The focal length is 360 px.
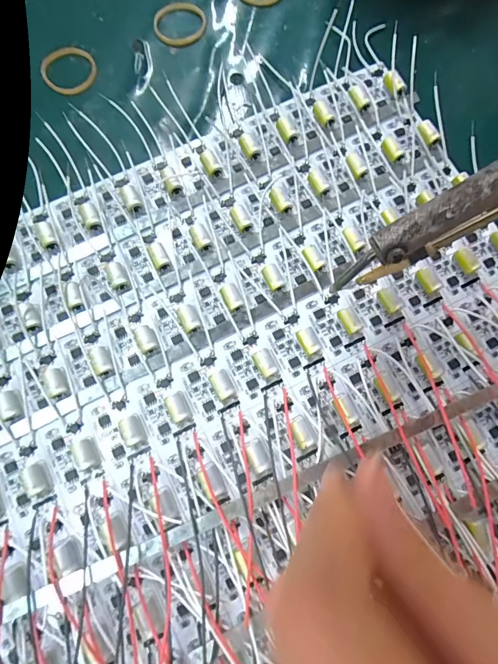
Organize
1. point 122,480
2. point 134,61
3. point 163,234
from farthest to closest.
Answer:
1. point 134,61
2. point 163,234
3. point 122,480

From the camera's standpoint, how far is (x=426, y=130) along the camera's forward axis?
189 millimetres

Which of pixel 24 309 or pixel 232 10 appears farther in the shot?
pixel 232 10

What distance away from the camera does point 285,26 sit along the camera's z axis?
0.218 m

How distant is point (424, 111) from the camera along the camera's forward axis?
20.1 centimetres

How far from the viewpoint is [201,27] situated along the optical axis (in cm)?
21.6

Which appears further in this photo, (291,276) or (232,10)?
(232,10)

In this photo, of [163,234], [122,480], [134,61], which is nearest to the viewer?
[122,480]

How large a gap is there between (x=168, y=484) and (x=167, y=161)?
16.3 cm

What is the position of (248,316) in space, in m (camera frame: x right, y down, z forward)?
(0.000, -0.008, 0.174)

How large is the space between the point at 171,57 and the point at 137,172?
8.0 cm

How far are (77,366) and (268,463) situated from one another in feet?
0.330

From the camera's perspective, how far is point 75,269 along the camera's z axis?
181 millimetres

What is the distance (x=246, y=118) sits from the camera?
199 millimetres

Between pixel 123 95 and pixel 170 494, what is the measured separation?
8.49 inches

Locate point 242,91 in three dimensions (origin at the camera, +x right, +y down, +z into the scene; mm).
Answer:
(-4, -138, 205)

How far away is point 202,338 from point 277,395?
45mm

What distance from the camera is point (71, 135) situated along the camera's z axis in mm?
191

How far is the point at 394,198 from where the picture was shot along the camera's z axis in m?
0.188

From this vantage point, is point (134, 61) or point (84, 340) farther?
point (134, 61)

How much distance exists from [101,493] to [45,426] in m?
0.041

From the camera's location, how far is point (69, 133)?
0.191 m

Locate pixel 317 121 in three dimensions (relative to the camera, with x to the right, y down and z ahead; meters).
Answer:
(0.037, -0.115, 0.196)
